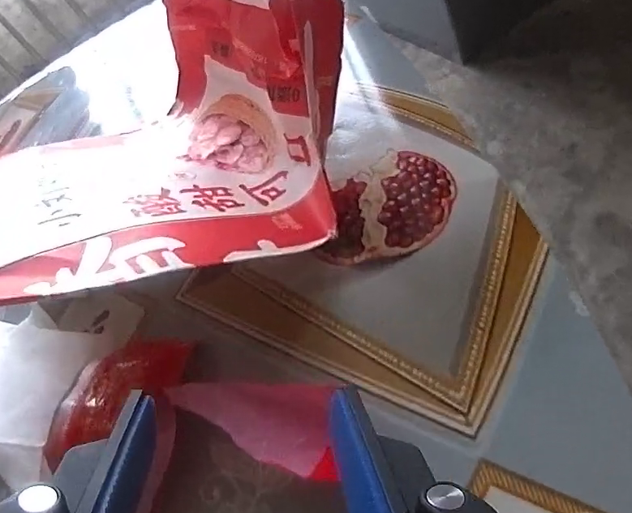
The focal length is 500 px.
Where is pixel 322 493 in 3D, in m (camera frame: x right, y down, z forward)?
(0.003, 0.071, 0.138)

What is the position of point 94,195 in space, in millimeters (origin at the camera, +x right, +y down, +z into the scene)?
(-88, -25, 186)

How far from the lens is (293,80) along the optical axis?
0.186 m

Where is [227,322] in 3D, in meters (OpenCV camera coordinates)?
(-0.033, 0.025, 0.187)

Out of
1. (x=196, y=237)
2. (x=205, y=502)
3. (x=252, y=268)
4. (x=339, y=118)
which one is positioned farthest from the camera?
(x=339, y=118)

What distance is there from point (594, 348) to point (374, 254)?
0.083 meters

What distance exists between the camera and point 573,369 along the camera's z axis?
132 millimetres

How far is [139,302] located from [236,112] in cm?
11.2

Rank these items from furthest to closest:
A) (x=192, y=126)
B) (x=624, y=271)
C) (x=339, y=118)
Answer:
(x=624, y=271), (x=192, y=126), (x=339, y=118)

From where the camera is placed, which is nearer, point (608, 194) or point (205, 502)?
point (205, 502)

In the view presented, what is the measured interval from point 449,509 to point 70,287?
12.0cm

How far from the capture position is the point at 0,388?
18.2 cm

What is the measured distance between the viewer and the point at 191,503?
0.493 feet

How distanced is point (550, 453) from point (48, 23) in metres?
2.441

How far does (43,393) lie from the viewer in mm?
175

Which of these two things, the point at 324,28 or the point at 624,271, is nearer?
the point at 324,28

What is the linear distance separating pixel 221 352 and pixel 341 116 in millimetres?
120

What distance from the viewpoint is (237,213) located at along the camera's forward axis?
0.634 feet

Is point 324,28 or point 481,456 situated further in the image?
point 324,28

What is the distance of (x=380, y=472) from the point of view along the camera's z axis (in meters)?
0.086

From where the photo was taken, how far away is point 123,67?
0.365 m

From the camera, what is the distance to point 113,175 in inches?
8.16

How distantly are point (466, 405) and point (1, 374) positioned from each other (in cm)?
19.3
